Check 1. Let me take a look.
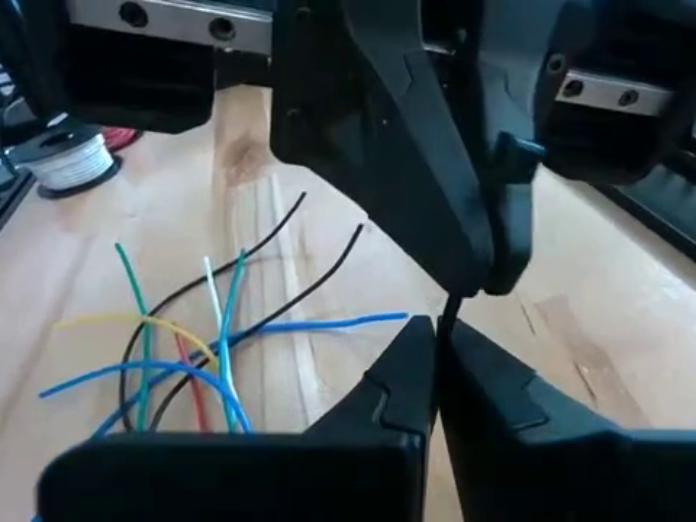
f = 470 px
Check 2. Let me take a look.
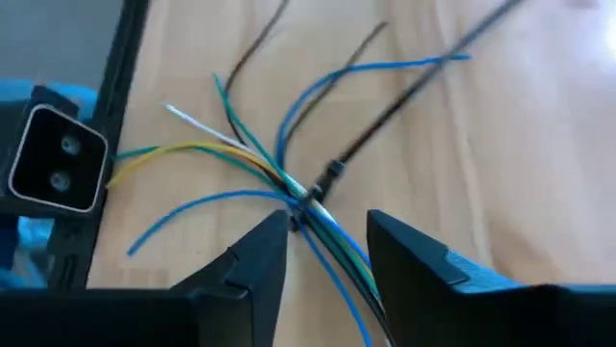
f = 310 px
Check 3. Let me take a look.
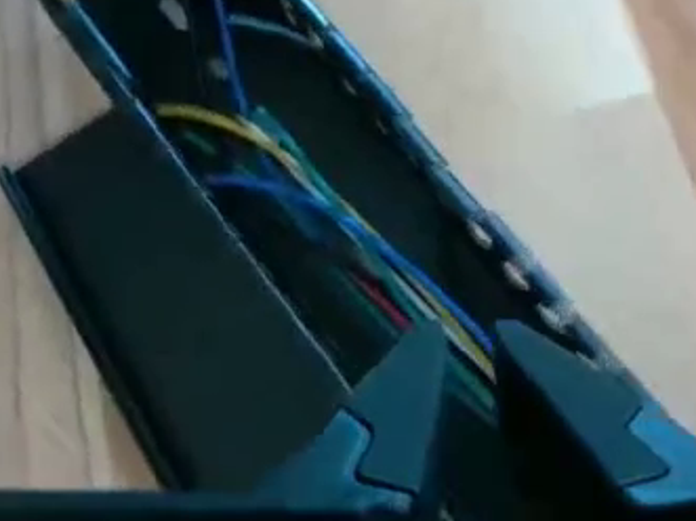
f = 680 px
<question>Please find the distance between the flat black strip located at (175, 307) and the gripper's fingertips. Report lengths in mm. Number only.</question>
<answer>124</answer>
